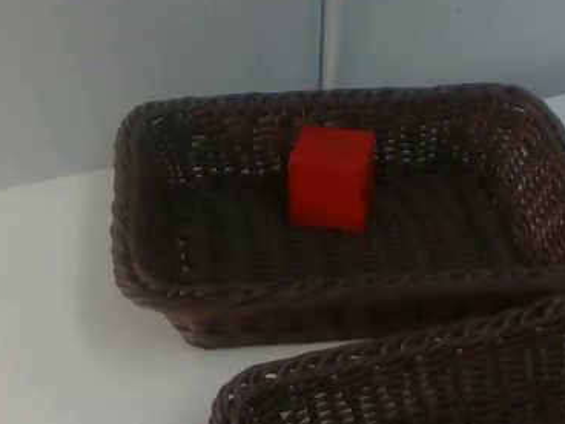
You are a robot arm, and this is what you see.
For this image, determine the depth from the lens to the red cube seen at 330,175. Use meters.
0.592
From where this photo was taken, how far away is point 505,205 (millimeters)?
637
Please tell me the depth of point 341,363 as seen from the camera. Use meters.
0.482
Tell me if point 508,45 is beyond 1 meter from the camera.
no
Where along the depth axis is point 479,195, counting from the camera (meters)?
0.652
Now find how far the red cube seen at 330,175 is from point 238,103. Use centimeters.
9.2
